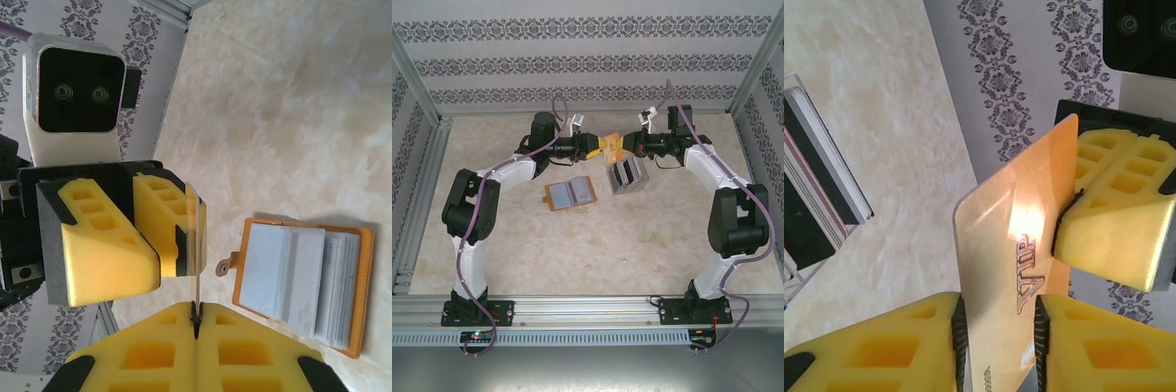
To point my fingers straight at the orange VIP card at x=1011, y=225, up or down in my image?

up

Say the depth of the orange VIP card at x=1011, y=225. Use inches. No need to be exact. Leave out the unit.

4

